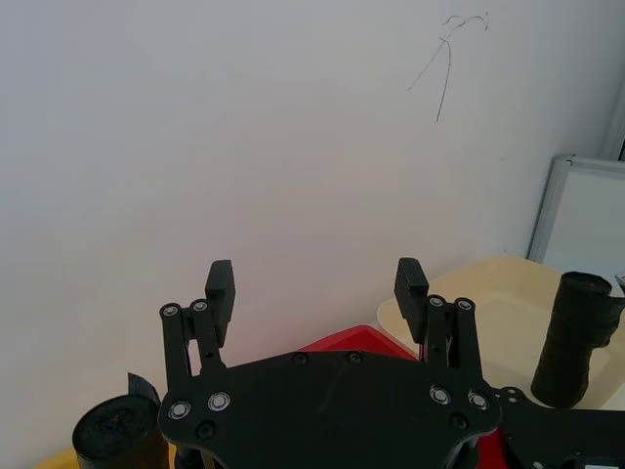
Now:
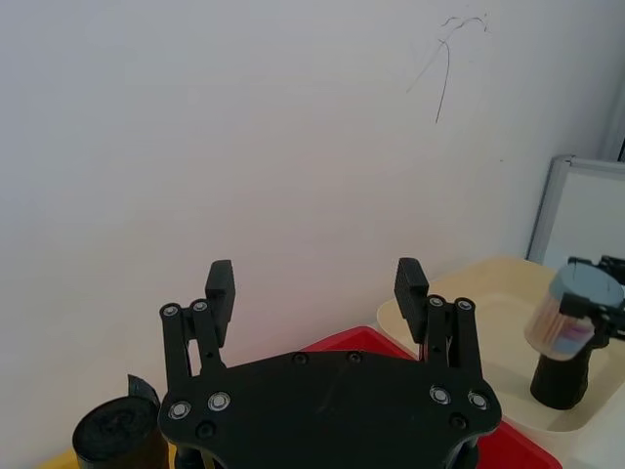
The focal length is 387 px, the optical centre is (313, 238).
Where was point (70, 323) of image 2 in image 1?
[70, 322]
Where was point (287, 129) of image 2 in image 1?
[287, 128]
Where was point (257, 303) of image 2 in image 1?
[257, 302]
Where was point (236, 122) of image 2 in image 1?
[237, 121]
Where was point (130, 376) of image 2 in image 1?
[130, 374]
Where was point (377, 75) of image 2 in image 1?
[377, 74]
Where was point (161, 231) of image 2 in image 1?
[161, 229]
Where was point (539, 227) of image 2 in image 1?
[540, 226]
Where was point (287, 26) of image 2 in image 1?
[287, 25]
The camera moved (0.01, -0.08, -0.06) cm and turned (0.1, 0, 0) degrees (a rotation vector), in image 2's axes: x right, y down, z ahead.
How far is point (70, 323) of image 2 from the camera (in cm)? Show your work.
Match in image 1: (70, 322)
Lens distortion: small
With the camera's turn undone = (70, 322) rotated by (-0.1, 0, 0) degrees = (70, 323)
Parallax in x = 70 - 70 = 0 px, too small to triangulate
Estimated depth ~ 35.2 cm
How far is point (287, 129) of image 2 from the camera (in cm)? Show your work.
Match in image 1: (287, 128)
Lens distortion: small
With the camera's turn undone = (287, 128) rotated by (-0.1, 0, 0) degrees = (287, 129)
Parallax in x = 287 - 287 = 0 px, too small to triangulate
Estimated depth ~ 42.4 cm
